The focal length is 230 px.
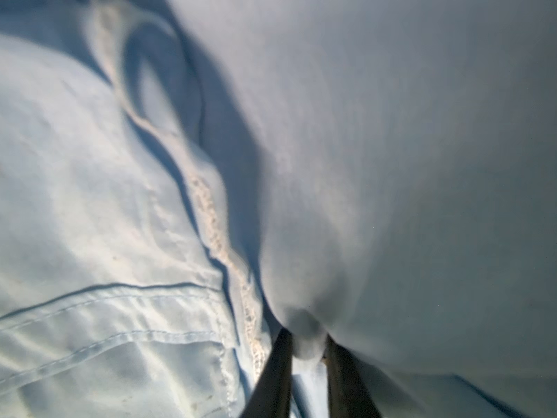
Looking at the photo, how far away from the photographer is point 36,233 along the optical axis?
0.296 feet

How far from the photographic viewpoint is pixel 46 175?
0.079 meters

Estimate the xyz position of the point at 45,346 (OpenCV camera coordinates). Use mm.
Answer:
(-96, 54, 112)

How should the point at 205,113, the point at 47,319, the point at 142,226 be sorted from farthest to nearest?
the point at 47,319 > the point at 142,226 > the point at 205,113

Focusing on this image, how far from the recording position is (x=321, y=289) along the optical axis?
0.082m

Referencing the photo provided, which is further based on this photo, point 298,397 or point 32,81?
point 298,397

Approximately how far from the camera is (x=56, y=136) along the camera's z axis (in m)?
0.072

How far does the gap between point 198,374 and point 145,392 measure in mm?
26

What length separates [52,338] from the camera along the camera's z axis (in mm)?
111

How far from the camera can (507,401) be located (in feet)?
0.206

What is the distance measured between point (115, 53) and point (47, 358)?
0.408 ft

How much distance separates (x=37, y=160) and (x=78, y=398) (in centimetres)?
10.6

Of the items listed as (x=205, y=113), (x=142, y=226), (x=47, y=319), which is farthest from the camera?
(x=47, y=319)

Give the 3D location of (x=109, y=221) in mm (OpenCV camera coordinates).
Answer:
(-55, 4, 85)

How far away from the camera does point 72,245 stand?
0.093 m

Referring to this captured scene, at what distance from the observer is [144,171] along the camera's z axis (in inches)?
2.68

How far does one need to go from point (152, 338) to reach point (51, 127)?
81mm

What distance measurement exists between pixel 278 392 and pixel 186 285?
0.049m

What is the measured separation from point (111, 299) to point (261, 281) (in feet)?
0.208

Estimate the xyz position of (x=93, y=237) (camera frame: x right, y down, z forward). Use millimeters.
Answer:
(-63, 9, 90)

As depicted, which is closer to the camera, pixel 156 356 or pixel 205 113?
pixel 205 113

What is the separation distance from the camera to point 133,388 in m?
0.118

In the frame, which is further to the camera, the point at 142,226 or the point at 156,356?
the point at 156,356
